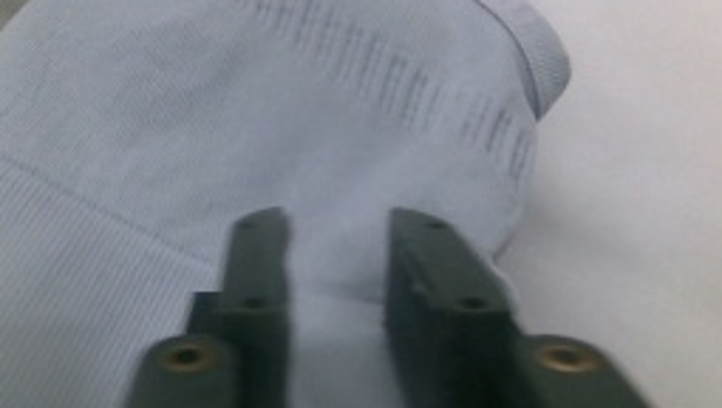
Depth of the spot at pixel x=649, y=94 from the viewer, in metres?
Approx. 0.225 m
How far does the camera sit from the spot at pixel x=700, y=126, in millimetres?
Approx. 215 mm
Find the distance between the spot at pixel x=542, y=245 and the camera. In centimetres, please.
Approx. 18.6 cm
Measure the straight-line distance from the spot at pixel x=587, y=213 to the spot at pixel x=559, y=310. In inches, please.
Approx. 1.4 in
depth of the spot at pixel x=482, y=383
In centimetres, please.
Approx. 7.8 cm
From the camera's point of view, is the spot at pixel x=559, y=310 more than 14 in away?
No
